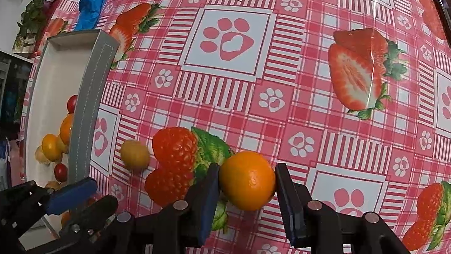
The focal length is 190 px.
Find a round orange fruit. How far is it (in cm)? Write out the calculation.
Location: (246, 187)
Endpoints: (221, 188), (274, 174)
Size in the image = sqrt((274 - 221)^2 + (188 - 174)^2) = 55 px
True size: about 3.2 cm
Distance from the camera = focal length * true size / size in the image = 190 * 3.2 / 55 = 11.1 cm
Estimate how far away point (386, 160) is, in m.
0.13
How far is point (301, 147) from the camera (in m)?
0.14
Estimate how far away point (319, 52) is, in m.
0.15
